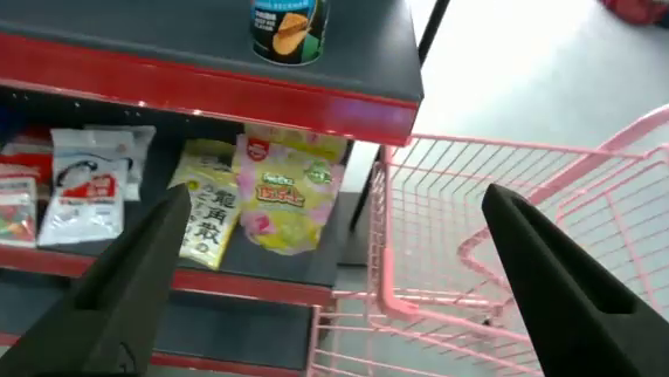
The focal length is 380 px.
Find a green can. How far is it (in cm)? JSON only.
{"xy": [289, 21], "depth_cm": 28.4}
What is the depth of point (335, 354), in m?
1.045
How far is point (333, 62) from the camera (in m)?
0.319
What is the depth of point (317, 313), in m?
1.046
